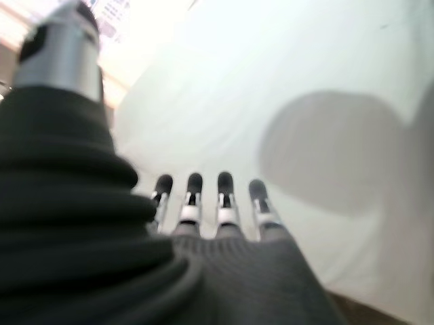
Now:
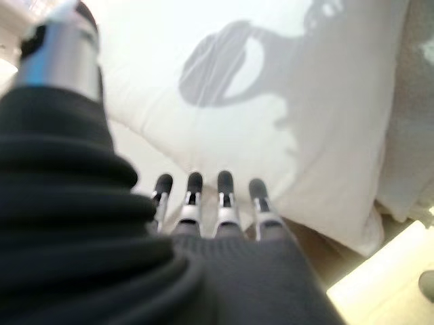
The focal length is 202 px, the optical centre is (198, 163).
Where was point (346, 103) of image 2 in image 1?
[380, 206]
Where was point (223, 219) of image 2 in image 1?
on the gripper
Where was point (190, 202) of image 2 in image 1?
on the gripper
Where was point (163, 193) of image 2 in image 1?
on the gripper
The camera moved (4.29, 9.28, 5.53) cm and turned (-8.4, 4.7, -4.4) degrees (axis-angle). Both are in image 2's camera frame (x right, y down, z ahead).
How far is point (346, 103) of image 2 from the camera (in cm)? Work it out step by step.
Same point in image 1: (380, 206)
Lens distortion: small
Corrected for the turn = (380, 206) rotated by (8.4, -4.7, 4.4) degrees = (346, 186)
Parallax in y = 186 - 103 = 83 px
Pixels from centre = 186 - 163 = 23 px
Depth = (focal length · move down - pixels from centre · move ahead) / parallax = (202 · 9.28 - 23 · 5.53) / 83 = (1874.56 - 127.19) / 83 = 1747.37 / 83 = 21.1 cm
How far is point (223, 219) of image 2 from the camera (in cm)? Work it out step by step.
Same point in image 1: it moves with the camera, so can't triangulate
Estimated depth ≈ 10.7 cm
